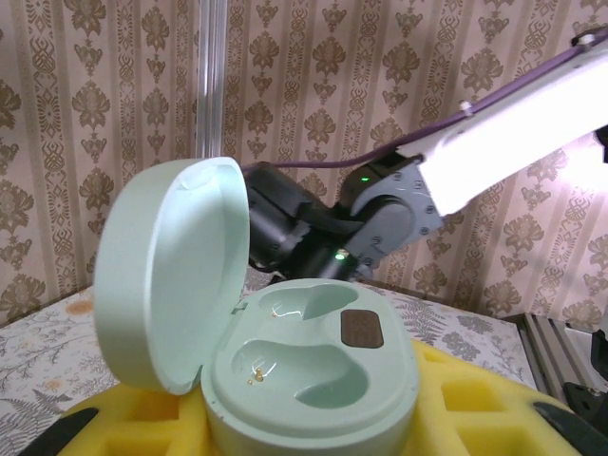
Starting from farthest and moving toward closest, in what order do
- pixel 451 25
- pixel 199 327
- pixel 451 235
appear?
1. pixel 451 235
2. pixel 451 25
3. pixel 199 327

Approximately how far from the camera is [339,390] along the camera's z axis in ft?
0.212

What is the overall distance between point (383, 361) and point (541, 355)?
662 millimetres

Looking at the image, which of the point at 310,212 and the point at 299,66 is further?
the point at 299,66

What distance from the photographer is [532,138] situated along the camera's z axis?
27.7cm

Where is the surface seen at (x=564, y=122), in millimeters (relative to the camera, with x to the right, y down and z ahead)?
(193, -80, 275)

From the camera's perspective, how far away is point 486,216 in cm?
69.9

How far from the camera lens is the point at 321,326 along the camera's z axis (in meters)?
0.077

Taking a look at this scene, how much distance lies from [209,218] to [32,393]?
46.5 cm

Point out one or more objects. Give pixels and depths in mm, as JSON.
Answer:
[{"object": "green case", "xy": [313, 380], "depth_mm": 67}]

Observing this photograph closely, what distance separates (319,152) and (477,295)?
0.437 metres

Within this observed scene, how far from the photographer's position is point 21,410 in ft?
1.260

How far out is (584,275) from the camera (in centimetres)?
66.8

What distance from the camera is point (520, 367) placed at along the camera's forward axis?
555mm

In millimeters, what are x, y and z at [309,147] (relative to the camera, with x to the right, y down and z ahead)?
(4, -172, 789)

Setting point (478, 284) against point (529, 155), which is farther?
point (478, 284)

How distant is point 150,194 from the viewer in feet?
0.176

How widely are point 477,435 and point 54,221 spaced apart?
0.650 m
